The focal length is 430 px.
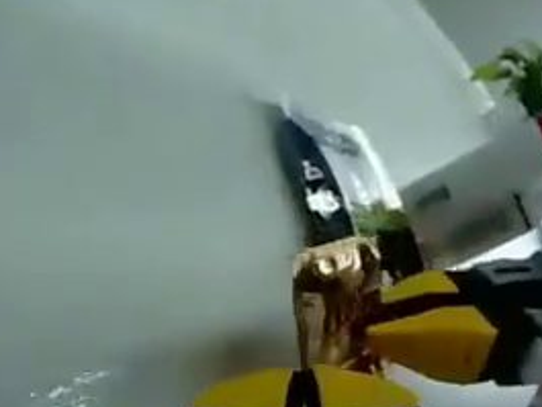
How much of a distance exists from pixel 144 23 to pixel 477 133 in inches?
33.76

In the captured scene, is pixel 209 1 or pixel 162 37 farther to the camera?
pixel 209 1

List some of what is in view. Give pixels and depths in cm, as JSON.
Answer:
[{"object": "small gold sachet", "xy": [334, 295], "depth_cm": 14.6}, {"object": "pouch", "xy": [322, 172], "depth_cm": 23.5}, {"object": "potted plant", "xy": [536, 74], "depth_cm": 105.9}, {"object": "white table", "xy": [48, 113], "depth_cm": 12.6}]

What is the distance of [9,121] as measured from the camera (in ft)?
0.373

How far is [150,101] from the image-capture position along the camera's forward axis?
0.164 m

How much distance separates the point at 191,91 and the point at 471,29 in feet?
9.744

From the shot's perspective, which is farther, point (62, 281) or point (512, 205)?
point (512, 205)

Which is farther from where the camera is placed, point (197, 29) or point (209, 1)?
point (209, 1)

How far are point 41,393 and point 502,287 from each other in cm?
18.3

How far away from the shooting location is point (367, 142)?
0.310 m

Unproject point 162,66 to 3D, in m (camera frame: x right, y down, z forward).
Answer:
(-0.048, -0.059, 0.179)

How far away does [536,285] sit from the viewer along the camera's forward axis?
17.5 cm

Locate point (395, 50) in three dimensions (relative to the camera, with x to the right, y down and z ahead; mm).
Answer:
(178, -219, 577)

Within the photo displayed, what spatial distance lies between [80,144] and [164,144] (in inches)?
1.46

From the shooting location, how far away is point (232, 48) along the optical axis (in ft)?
0.748

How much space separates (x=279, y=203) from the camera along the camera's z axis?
0.200 m

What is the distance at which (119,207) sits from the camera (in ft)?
0.441

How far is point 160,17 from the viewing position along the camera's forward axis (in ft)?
0.626
